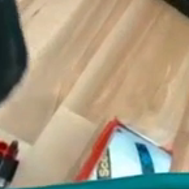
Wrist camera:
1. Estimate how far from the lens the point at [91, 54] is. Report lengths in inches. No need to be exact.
The depth is 19 in.
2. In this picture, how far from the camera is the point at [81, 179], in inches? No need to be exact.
I'd estimate 14 in.
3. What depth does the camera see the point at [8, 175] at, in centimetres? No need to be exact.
Close to 34 cm.
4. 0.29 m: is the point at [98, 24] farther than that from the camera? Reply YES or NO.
YES
